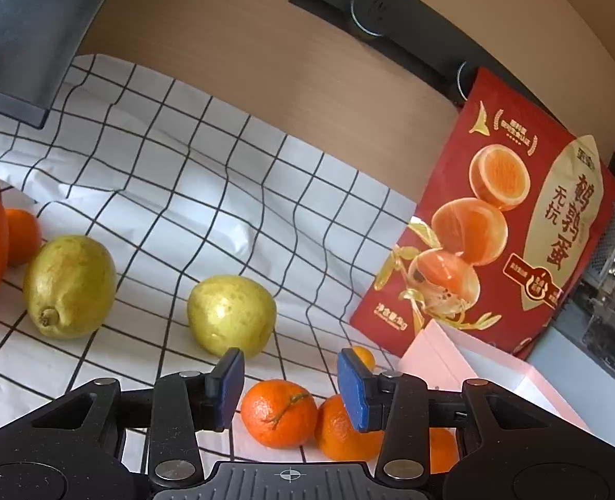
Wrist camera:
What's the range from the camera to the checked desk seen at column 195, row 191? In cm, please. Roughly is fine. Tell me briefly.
Approximately 36 centimeters.

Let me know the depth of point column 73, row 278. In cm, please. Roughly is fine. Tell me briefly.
17 centimeters, roughly.

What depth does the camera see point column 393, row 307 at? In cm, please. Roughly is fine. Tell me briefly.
43 centimeters.

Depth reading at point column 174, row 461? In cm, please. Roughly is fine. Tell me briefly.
The camera is 6 centimeters from point column 174, row 461.

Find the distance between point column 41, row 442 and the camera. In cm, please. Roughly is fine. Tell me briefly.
Point column 41, row 442 sits about 6 centimeters away.

